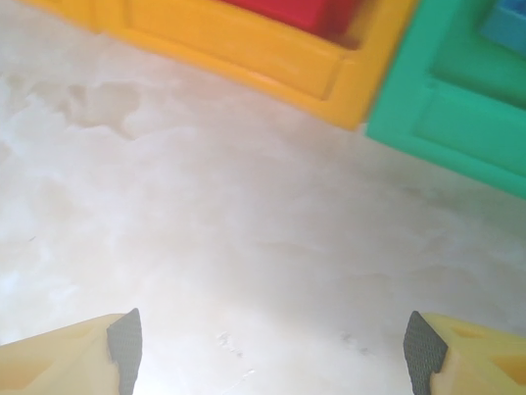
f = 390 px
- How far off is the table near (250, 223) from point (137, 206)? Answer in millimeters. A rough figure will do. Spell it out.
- fifty-four millimetres
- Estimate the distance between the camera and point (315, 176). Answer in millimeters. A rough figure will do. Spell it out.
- one hundred seventy-three millimetres
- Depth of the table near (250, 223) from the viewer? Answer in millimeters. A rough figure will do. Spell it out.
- one hundred seventy-four millimetres
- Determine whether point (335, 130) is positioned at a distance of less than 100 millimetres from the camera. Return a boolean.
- false
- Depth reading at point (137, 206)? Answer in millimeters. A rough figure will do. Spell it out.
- one hundred eighty-two millimetres
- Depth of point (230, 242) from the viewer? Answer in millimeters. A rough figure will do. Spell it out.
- one hundred seventy-four millimetres
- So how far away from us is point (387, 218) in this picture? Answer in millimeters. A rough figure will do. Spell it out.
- one hundred sixty-seven millimetres
